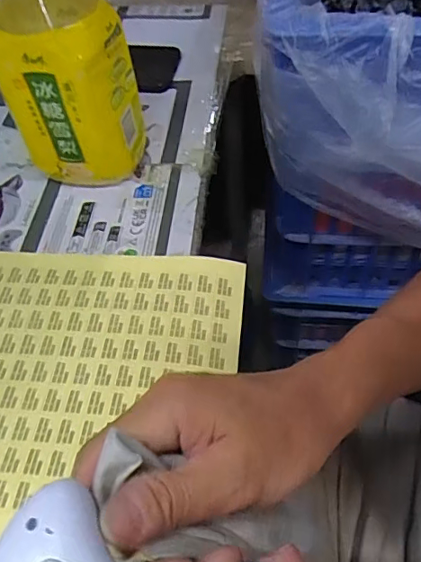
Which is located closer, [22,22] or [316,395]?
[316,395]

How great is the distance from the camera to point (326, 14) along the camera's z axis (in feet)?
1.391

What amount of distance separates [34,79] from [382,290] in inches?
22.06

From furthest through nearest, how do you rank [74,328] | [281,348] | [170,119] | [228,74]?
[281,348], [228,74], [170,119], [74,328]

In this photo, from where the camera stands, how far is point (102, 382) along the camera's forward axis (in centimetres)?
35.5

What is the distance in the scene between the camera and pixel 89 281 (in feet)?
1.330

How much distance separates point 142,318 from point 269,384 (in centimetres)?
14.6

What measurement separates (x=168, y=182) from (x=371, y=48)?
0.207 m

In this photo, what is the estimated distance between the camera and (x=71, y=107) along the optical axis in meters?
0.396

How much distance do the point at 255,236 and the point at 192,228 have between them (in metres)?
1.000

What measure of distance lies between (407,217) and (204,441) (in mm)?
400

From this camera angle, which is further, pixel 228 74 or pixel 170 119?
pixel 228 74

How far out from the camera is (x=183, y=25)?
635 mm

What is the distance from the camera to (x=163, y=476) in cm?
23.3

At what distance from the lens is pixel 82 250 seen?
43.2cm

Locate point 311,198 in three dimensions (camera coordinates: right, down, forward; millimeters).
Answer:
(116, -95, 592)

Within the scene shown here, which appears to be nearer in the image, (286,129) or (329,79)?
(329,79)

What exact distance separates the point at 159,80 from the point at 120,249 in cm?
22.7

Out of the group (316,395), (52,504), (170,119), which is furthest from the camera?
(170,119)

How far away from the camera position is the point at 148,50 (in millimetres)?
578

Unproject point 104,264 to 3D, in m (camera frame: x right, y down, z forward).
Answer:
(-0.084, -0.013, 0.416)

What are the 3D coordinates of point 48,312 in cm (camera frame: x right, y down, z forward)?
(-12.1, 2.3, 39.1)

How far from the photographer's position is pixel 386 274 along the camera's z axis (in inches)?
28.85
